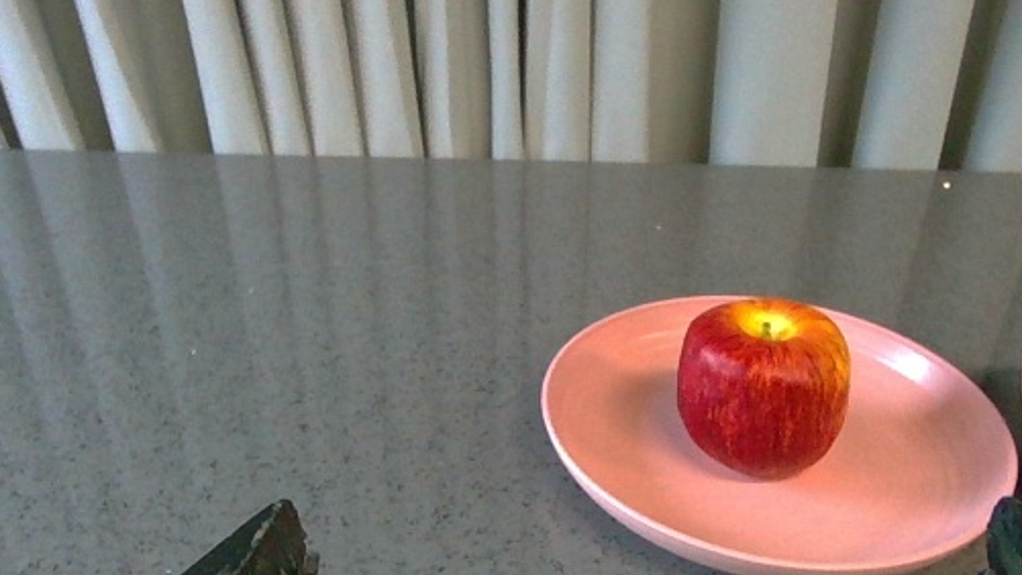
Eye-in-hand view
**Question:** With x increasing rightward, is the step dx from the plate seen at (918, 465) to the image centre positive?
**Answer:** no

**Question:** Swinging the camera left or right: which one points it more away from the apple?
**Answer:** left

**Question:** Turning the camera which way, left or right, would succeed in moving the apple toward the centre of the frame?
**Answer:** right

